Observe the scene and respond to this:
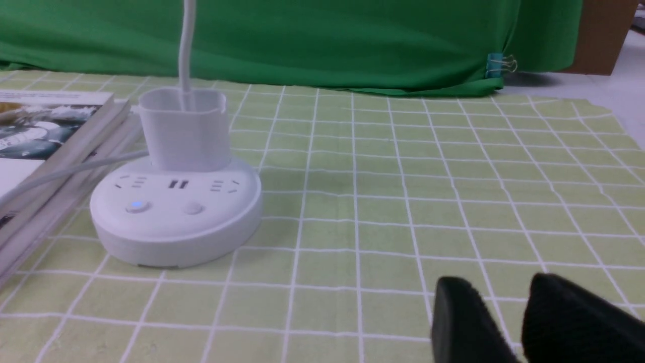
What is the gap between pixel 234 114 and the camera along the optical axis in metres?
0.56

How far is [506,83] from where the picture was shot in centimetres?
68.8

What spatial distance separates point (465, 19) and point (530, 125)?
16.0 centimetres

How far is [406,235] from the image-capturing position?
0.39m

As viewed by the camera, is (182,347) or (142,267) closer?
(182,347)

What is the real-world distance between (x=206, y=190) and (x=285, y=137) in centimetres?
16.6

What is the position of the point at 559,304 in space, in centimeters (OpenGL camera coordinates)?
(4.7, -2.4, -9.5)

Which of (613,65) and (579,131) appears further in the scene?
(613,65)

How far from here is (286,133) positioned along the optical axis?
527 millimetres

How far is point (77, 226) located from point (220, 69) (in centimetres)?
33.6

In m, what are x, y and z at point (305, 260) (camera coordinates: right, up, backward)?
(-0.021, -0.055, -0.354)

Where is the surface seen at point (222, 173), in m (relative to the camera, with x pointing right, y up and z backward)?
(-0.095, 0.014, -0.396)

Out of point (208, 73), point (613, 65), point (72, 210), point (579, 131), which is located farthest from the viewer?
point (613, 65)

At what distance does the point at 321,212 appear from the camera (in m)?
0.41

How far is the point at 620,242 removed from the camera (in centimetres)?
38.7

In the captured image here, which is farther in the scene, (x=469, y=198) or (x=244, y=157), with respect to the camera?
(x=244, y=157)

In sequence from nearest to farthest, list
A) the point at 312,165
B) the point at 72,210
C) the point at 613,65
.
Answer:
1. the point at 72,210
2. the point at 312,165
3. the point at 613,65

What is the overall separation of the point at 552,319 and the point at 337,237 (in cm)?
28.8

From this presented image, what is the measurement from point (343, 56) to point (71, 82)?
14.69 inches

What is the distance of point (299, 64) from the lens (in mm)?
641

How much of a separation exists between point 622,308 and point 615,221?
11.2 cm

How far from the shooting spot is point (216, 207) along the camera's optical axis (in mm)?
356

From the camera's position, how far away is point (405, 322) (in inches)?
12.18
